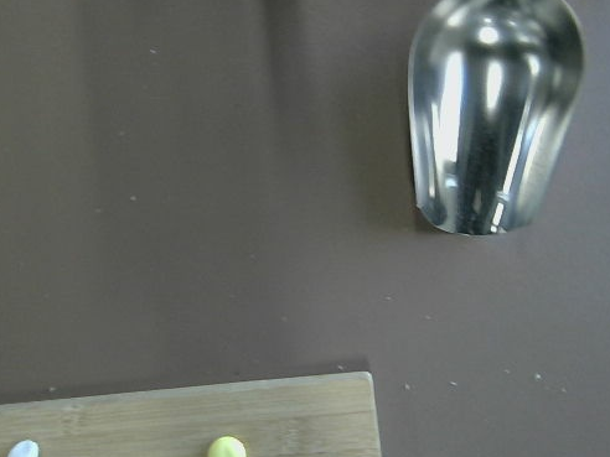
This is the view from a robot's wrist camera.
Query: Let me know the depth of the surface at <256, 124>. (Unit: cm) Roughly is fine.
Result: 37 cm
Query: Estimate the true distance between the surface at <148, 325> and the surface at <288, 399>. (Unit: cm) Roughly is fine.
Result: 10 cm
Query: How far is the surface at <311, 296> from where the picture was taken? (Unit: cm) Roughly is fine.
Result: 37 cm
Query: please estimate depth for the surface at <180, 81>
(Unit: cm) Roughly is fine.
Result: 37 cm
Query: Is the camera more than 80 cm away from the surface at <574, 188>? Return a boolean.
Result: False
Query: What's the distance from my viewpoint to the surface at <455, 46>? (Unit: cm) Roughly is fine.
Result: 33 cm
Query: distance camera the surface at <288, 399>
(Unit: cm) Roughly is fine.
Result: 35 cm
